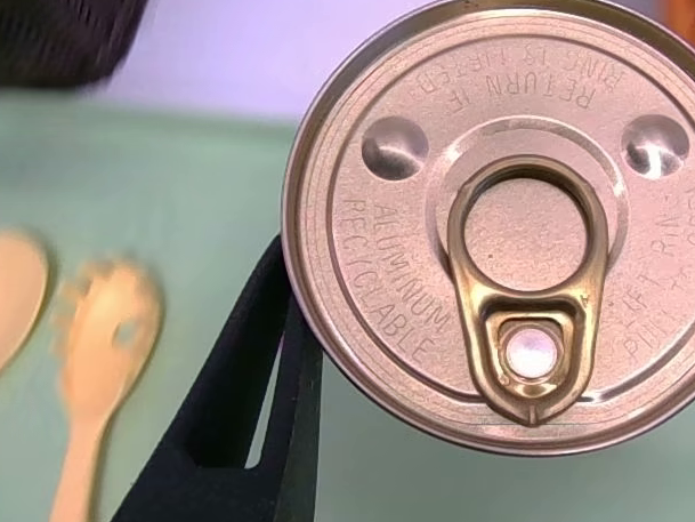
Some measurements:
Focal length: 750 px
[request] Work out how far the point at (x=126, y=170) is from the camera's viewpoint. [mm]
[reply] 337 mm
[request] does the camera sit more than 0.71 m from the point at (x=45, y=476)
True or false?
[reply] false
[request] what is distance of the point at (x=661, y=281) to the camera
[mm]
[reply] 101 mm
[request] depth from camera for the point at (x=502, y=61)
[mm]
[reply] 116 mm
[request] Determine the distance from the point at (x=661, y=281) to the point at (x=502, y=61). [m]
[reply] 0.043 m
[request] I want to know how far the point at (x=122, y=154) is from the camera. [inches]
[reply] 13.4 in
